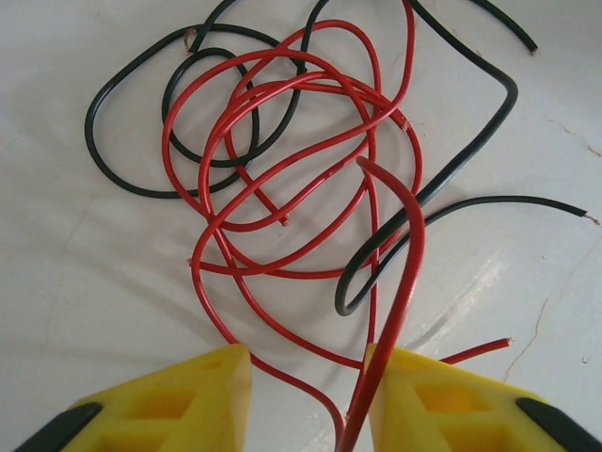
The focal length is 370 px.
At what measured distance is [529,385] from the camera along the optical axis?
166 mm

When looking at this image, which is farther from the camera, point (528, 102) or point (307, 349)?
point (528, 102)

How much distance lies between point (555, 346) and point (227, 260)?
154mm

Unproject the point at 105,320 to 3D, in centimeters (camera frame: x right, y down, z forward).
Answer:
(-8.2, 4.0, 15.3)

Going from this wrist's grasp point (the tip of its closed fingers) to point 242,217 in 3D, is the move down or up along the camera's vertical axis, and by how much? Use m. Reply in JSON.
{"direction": "up", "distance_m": 0.039}

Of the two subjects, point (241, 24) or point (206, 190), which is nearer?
point (206, 190)

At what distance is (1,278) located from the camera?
0.152 metres

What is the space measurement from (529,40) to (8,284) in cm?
26.2

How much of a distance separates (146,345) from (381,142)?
136mm

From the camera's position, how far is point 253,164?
164mm

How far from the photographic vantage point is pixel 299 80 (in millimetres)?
150

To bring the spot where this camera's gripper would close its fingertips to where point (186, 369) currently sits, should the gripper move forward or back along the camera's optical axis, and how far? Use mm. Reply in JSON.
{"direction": "back", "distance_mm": 17}

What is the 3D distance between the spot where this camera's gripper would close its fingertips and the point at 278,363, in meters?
0.069

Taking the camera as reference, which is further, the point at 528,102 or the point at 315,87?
the point at 528,102

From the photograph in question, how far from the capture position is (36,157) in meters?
0.157

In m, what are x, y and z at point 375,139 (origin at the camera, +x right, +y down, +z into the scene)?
(0.034, -0.039, 0.170)

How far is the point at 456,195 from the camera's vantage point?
0.171m

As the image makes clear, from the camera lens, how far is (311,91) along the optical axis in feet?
0.557

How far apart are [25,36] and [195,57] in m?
0.074

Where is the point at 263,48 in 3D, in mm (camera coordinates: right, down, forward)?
(-17, -82, 170)

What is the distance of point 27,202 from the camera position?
0.155 metres

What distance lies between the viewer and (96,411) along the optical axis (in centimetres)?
6.2

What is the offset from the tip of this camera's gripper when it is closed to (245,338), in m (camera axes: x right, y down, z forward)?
(-0.026, 0.013, 0.064)

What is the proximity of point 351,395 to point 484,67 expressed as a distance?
0.543ft

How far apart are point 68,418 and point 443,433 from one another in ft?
0.199
